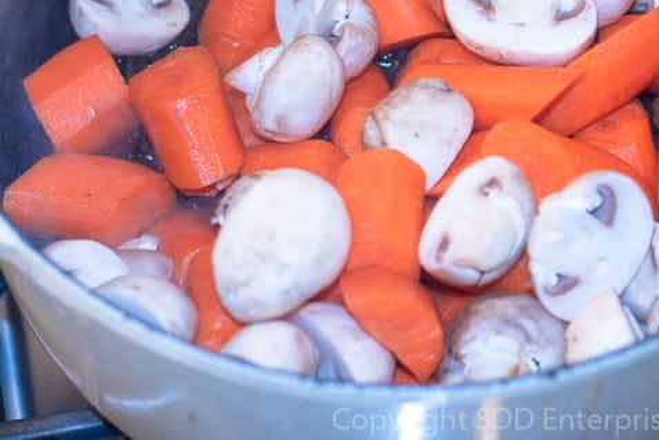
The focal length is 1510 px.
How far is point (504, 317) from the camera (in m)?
0.39
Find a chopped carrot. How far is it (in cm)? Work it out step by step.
Position in the image: (499, 87)
Edge pixels: (398, 78), (565, 93)
Span in the image = √((565 - 398)² + (93 - 78)²) = 168 px
True span ≈ 4.8 cm
Depth = focal length × true span / span in the image = 1510 × 4.8 / 168 = 43.1 cm
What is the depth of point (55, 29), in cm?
48.7
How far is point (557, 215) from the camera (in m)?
0.40
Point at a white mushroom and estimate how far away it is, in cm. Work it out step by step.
Position in the image: (520, 15)
Edge pixels: (444, 2), (594, 29)
Span in the image = √((594 - 444)² + (29 - 2)²) = 152 px
True span ≈ 4.5 cm
Depth = focal length × true span / span in the image = 1510 × 4.5 / 152 = 44.7 cm
